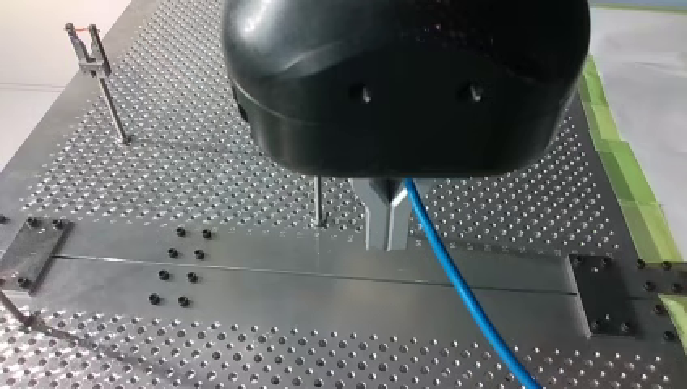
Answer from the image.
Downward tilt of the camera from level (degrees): 46°
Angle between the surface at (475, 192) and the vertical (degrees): 90°
